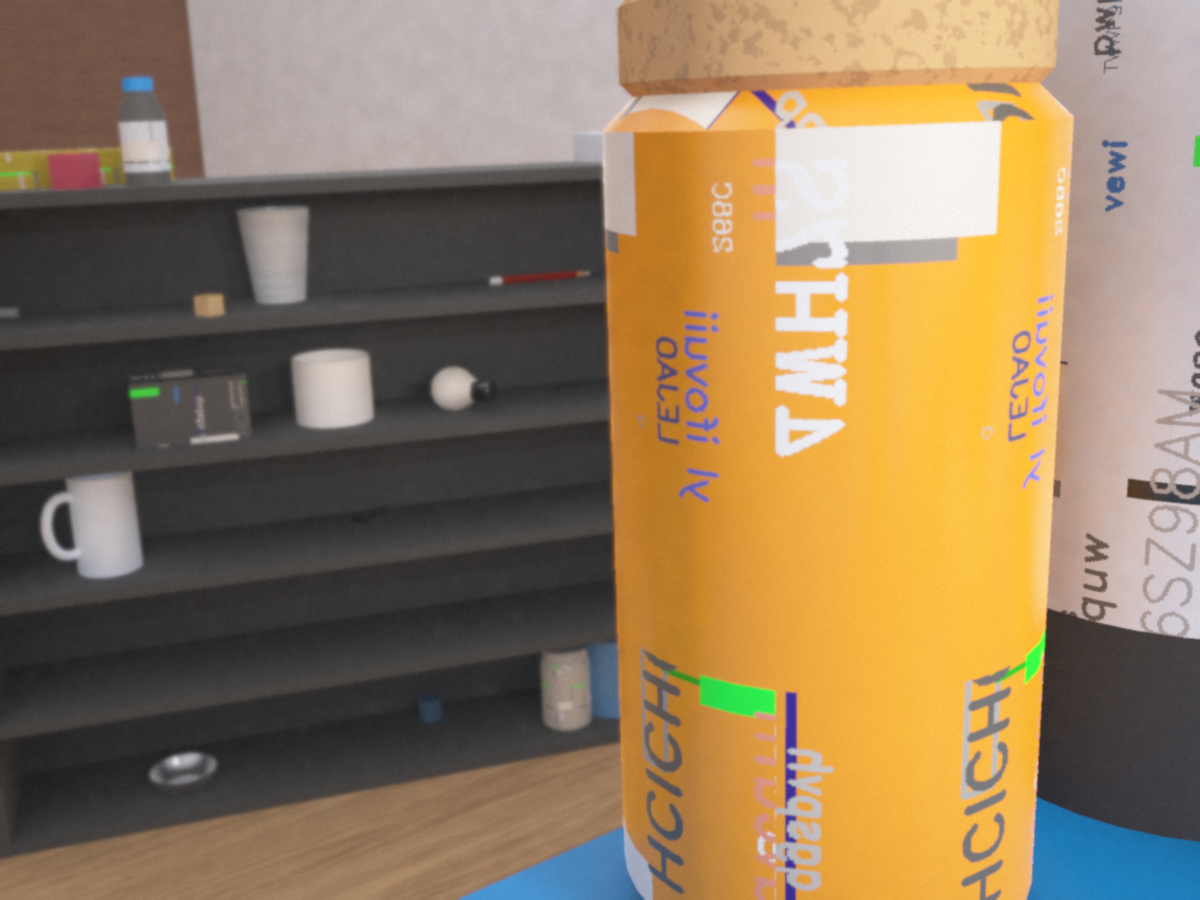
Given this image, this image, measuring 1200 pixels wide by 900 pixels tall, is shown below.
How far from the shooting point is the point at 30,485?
1.583m

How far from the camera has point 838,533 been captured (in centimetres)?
18.3

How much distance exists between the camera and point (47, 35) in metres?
3.554

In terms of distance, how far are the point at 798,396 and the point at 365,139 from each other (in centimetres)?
382.6

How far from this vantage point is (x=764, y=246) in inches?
6.92

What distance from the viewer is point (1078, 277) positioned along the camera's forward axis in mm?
233

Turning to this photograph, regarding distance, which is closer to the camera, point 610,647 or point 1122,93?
point 1122,93

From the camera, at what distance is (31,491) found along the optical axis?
158.5 cm

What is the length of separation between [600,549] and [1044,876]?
1616 mm

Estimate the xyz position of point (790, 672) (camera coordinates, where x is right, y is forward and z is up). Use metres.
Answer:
(0.027, 0.190, -0.032)

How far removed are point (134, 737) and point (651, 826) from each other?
5.346 ft

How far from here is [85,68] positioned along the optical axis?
3.677 m

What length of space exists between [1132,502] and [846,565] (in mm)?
79

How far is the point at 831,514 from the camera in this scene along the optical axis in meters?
0.182

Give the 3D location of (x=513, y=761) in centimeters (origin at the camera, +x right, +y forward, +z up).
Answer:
(-11.0, 167.7, -39.8)

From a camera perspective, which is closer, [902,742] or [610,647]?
[902,742]

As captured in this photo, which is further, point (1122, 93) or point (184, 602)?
point (184, 602)
